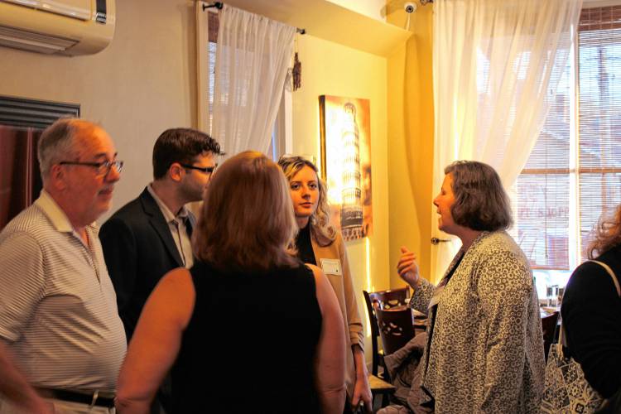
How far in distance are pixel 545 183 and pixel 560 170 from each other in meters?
0.16

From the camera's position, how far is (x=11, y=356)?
151 centimetres

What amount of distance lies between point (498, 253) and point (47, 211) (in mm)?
1558

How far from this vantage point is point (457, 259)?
2.70 meters

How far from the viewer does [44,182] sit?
1.99 metres

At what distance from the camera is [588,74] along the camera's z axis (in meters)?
5.44

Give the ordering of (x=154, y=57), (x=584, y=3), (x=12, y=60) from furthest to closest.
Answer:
(x=584, y=3), (x=154, y=57), (x=12, y=60)

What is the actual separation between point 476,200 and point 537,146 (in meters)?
3.37

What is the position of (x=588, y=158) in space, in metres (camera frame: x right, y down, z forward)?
(2.34, -0.41, 5.45)

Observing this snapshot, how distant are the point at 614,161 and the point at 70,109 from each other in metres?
4.28

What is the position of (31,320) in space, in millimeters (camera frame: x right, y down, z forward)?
(-765, 310, 1772)

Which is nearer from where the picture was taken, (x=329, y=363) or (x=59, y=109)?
(x=329, y=363)

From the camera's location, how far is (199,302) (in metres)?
1.55

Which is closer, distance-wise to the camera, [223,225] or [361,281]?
[223,225]

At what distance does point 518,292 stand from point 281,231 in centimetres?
107

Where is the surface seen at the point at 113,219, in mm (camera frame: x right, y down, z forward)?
(-728, 47, 2379)

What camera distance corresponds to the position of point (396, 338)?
368 centimetres

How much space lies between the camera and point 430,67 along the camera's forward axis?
19.2 feet

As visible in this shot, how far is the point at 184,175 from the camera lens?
103 inches

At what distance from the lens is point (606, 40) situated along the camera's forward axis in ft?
17.6

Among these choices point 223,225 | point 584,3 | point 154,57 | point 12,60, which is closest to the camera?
point 223,225

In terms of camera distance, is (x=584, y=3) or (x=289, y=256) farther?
(x=584, y=3)

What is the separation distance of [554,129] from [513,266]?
11.7 feet
